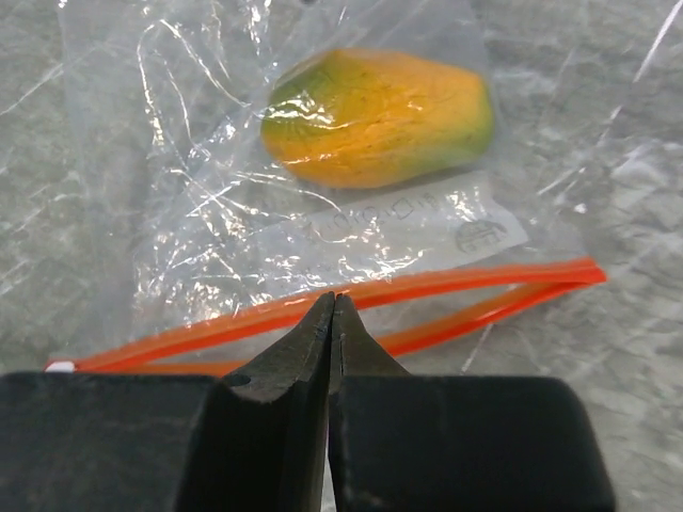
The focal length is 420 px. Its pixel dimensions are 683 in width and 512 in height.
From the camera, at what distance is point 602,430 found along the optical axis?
196 mm

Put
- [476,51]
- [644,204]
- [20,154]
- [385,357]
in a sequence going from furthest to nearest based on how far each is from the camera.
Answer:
[20,154], [476,51], [644,204], [385,357]

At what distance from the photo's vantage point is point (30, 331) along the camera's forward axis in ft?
0.82

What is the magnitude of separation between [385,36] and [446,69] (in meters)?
0.07

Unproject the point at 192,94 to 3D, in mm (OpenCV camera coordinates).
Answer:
(-98, -100, 260)

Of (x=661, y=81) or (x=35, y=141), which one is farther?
(x=35, y=141)

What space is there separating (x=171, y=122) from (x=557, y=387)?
27.5cm

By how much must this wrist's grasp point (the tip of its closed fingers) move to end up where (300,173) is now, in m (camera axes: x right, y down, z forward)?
(-0.018, -0.057, 0.054)

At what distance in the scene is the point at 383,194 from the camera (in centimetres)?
23.0

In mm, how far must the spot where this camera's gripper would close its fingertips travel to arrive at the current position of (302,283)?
83

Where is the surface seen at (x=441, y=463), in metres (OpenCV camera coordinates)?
(0.007, 0.015, 0.030)

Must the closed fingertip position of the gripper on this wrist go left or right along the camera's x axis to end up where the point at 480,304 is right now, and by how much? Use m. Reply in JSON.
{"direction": "right", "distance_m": 0.072}

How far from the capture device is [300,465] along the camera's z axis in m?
0.06

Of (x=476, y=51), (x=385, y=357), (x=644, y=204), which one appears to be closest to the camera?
(x=385, y=357)

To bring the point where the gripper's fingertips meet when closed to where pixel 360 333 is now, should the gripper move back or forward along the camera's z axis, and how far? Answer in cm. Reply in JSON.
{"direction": "back", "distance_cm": 4.4}

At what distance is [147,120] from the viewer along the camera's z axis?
26.1 cm

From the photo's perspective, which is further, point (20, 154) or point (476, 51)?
point (20, 154)

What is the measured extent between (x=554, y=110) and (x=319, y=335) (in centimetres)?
19.6

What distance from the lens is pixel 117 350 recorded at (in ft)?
0.74

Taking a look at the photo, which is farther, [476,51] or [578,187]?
[476,51]

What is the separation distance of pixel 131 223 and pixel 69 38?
14.3cm

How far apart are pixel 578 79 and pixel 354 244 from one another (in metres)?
0.15

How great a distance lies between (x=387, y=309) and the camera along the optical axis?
0.22 meters

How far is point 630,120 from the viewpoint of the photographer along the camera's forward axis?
0.22m

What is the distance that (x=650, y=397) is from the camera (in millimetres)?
196

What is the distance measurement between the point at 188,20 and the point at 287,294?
19.2cm

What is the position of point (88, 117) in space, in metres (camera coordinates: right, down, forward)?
(-0.169, -0.088, 0.268)
